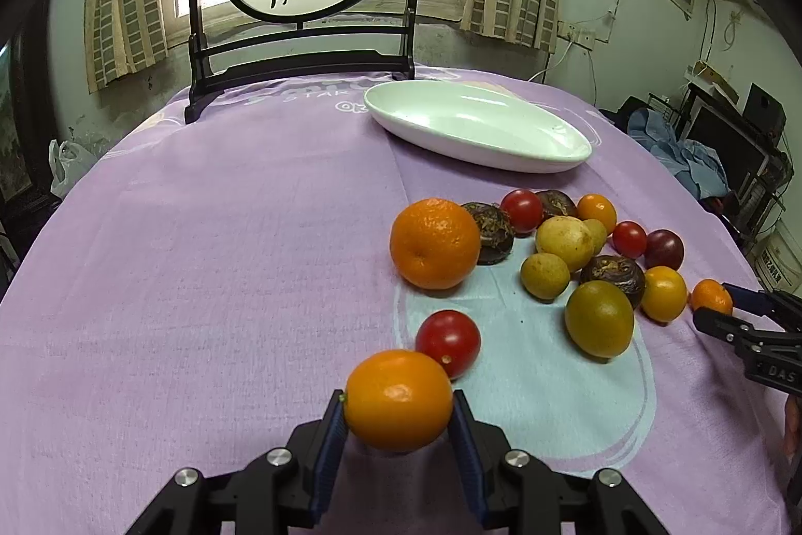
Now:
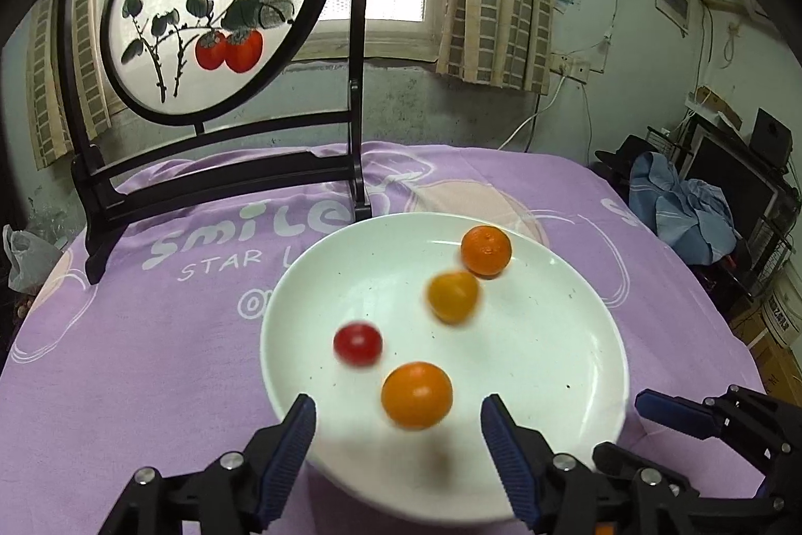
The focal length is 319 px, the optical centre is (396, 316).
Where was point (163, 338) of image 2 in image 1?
[275, 121]
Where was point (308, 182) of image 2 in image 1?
[371, 70]
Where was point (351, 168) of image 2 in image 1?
[406, 61]
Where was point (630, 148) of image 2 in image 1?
[630, 106]
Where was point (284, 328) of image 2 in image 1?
[376, 104]
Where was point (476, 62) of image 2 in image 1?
[493, 21]
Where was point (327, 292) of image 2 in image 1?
[397, 103]
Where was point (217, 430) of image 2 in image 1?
[325, 144]
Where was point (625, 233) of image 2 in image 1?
[604, 127]
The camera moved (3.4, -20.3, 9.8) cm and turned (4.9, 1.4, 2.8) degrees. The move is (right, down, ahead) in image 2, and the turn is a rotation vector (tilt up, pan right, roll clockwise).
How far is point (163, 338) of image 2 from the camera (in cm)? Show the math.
Match in image 1: (275, 121)
Lens distortion: too large to triangulate
Depth by eye ~ 20.6 cm
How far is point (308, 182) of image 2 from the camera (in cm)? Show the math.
Match in image 1: (371, 70)
Lens distortion: too large to triangulate
Depth by eye ~ 32.6 cm
